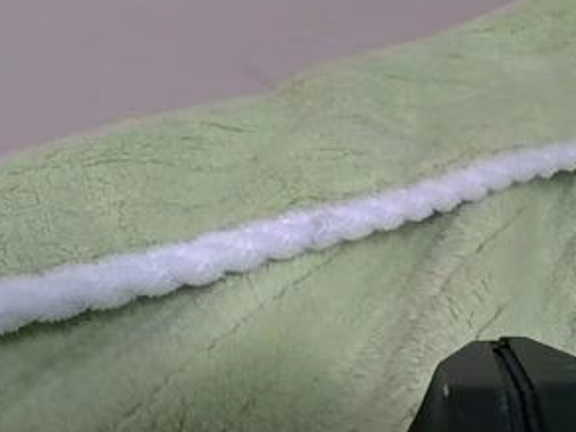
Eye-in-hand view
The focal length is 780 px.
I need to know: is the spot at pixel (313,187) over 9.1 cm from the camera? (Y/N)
Y.
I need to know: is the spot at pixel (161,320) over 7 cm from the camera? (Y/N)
Y.
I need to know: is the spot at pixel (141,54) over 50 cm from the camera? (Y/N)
N.
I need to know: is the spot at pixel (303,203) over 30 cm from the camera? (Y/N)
N.
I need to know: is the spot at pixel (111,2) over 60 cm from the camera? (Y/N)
N.
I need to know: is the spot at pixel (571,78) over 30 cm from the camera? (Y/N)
N.
